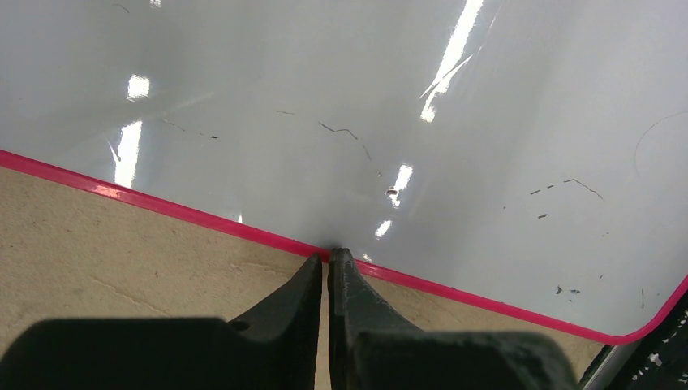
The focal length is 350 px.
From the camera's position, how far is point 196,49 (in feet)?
0.388

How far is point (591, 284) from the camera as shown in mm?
181

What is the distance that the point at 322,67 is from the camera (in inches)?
4.97

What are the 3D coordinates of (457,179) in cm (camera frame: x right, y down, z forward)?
(4.7, -0.8, 15.0)

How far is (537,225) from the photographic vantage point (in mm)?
163

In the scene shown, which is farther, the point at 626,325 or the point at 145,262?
the point at 626,325

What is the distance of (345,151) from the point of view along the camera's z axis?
0.454ft

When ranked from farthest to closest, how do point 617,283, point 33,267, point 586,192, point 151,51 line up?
1. point 617,283
2. point 586,192
3. point 33,267
4. point 151,51

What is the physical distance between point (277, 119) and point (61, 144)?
0.251 feet

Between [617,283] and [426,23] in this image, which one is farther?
[617,283]

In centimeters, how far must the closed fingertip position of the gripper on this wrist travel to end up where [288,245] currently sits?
1.9

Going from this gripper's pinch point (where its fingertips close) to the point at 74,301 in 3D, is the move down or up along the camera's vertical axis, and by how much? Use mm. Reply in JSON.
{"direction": "down", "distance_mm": 19}

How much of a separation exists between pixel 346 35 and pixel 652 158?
15.2 cm

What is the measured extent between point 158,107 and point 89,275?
7.7 centimetres

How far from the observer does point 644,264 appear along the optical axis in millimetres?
182

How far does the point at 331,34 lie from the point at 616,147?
0.136 meters

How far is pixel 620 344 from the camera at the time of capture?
201 mm

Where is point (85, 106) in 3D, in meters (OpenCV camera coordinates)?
(-0.091, -0.032, 0.119)

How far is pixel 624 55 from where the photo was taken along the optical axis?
142 mm

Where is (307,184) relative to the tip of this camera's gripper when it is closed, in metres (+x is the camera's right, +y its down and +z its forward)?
(-0.009, -0.030, -0.007)

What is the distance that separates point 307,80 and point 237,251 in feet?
0.249

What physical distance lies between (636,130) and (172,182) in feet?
0.653

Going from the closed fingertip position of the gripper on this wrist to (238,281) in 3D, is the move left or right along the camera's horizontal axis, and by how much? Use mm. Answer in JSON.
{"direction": "left", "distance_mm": 41}

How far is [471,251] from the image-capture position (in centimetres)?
16.3

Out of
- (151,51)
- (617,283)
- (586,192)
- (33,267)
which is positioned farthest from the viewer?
(617,283)

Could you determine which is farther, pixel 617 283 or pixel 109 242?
pixel 617 283

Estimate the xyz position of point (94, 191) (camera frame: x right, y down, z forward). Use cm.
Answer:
(-9.6, -0.3, 13.0)
